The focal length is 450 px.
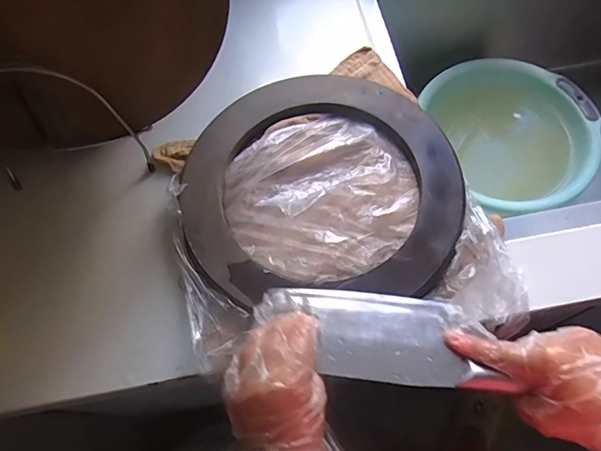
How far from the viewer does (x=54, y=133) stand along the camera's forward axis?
461 millimetres

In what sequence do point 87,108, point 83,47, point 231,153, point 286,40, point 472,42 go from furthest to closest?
point 472,42
point 286,40
point 231,153
point 87,108
point 83,47

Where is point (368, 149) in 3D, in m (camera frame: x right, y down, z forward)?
(0.073, -0.081, 0.482)

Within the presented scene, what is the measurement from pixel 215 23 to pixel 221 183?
159 mm

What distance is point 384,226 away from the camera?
450mm

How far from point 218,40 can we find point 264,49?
1.273 feet

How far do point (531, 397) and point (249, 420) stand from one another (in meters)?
0.216

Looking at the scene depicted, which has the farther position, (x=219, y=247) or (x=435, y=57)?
(x=435, y=57)

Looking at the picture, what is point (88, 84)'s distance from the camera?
41.1cm

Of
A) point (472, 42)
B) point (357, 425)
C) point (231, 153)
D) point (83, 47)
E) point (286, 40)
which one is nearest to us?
point (83, 47)

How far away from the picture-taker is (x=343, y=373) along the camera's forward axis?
37.6 centimetres

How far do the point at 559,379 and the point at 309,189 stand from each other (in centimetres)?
27.0

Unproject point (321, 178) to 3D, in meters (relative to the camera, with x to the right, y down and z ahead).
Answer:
(0.022, -0.048, 0.469)

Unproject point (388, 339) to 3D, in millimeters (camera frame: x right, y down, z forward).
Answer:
(76, 98, 386)

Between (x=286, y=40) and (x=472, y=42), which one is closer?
(x=286, y=40)

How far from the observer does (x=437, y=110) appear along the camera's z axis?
31.98 inches

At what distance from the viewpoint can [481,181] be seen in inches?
32.13

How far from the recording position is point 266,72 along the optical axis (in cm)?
77.0

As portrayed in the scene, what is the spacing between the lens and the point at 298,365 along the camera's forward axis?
1.106 feet

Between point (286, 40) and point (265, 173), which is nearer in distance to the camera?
point (265, 173)

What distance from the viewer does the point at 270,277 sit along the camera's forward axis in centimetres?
42.7

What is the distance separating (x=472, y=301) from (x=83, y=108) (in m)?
0.406

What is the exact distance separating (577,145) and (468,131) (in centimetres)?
19.4
